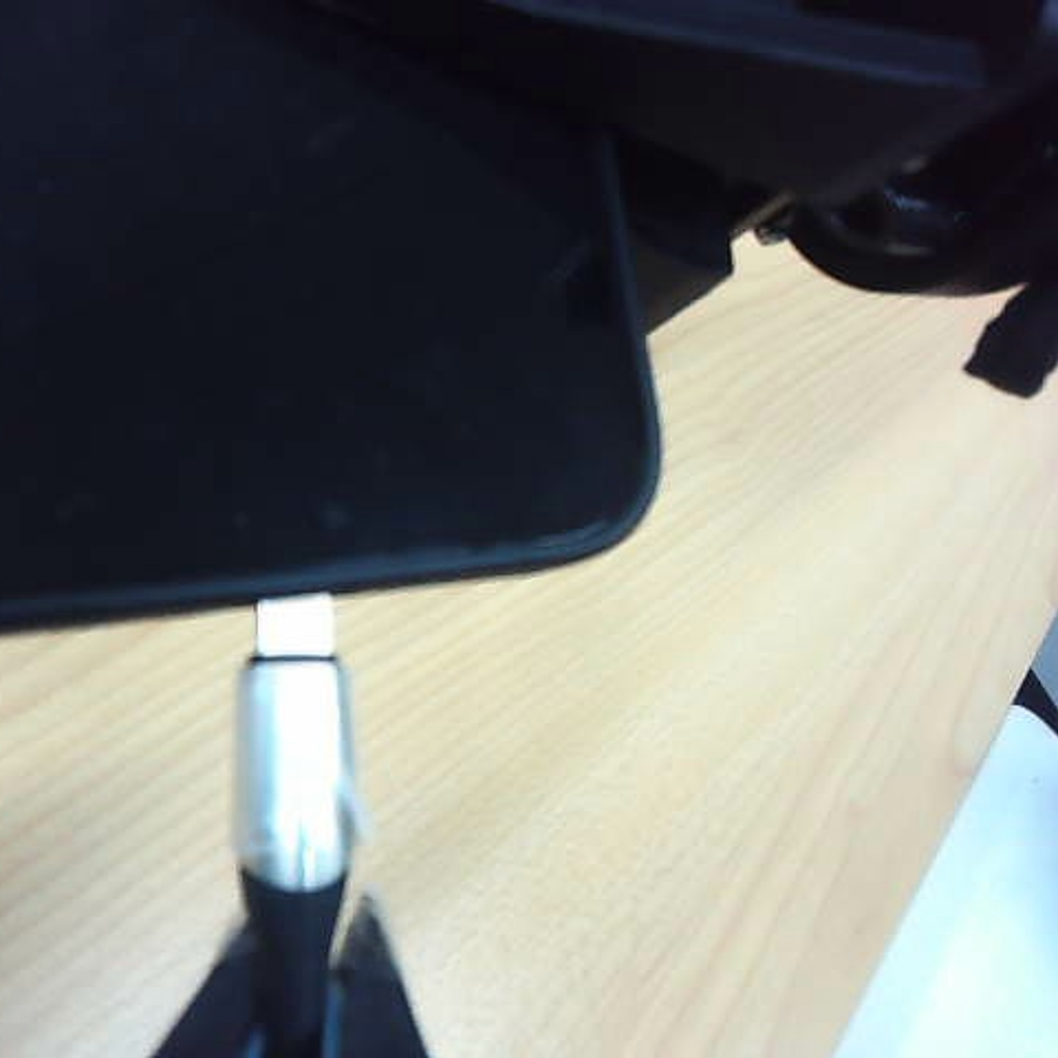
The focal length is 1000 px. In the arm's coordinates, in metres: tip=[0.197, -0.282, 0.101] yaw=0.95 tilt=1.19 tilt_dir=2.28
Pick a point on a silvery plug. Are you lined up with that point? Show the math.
Silvery plug: pixel (298, 761)
Spot straight below the gripper: (71, 1035)
Error right in the picture ≈ -0.010 m (as if seen from straight overhead; perspective puts the point's pixel right of the landing spot)
Error up in the picture ≈ 0.009 m
Picture right, in the arm's axes = (cos(yaw), sin(yaw)) = (cos(0.95), sin(0.95)) = (0.582, 0.813)
Picture up, in the arm's axes = (-sin(yaw), cos(yaw)) = (-0.813, 0.582)
Move = error right × picture right + error up × picture up = -0.010 × (0.582, 0.813) + 0.009 × (-0.813, 0.582) = (-0.013, -0.003) m
New position = tip + move = (0.197, -0.282) + (-0.013, -0.003) = (0.184, -0.285) m
Length of the move = √((-0.013)² + (-0.003)²) = 0.013 m
Lined up (within 0.02 m)? 0.013 < 0.02, so yes
